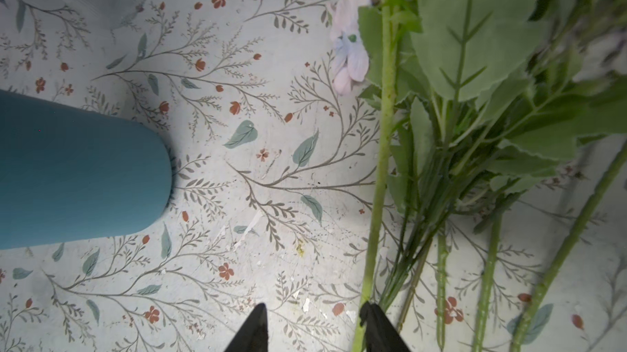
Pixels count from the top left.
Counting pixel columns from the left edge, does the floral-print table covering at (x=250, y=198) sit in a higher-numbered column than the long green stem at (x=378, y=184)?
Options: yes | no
no
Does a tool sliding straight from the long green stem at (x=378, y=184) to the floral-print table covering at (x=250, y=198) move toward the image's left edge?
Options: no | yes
yes
